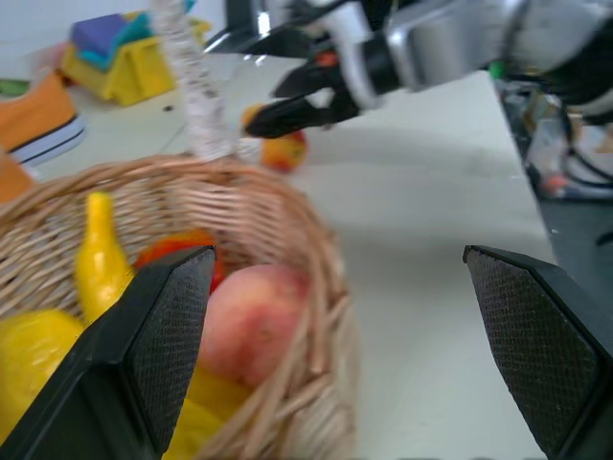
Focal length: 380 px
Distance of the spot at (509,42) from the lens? 0.236 meters
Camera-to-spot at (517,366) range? 0.080 meters
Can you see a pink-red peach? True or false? True
